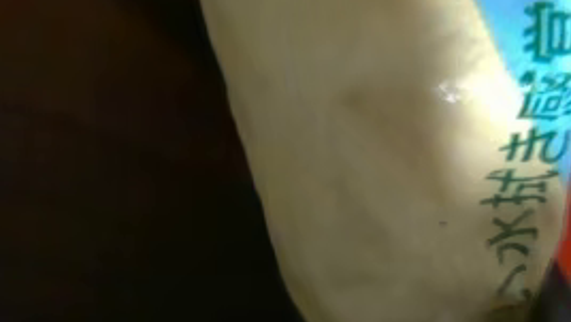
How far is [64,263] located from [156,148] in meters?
0.02

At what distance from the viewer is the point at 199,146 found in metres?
0.09

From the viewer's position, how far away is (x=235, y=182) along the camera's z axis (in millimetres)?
96

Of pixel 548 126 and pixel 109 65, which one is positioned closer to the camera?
pixel 548 126

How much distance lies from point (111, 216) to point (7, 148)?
0.046 ft

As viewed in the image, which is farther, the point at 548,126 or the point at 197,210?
the point at 197,210

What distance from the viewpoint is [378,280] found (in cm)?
6.7

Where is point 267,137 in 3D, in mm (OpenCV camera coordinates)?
(-1, -2, 68)

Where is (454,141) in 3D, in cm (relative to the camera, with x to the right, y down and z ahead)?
(1.5, -0.2, 6.1)

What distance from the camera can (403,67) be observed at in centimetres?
6.0

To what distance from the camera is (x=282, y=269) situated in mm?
74

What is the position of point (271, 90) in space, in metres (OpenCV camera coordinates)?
(-0.001, -0.007, 0.066)

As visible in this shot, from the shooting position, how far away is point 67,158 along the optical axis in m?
0.09

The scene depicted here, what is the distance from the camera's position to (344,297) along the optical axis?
6.9cm

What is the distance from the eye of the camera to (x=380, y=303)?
2.67 inches

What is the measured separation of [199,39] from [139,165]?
1.7 cm

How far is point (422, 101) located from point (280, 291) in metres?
0.05

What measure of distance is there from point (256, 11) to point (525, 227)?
3.3cm

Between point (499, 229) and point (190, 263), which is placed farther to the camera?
point (190, 263)

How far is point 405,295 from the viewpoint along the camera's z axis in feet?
0.22

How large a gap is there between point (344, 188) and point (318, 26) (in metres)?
0.01
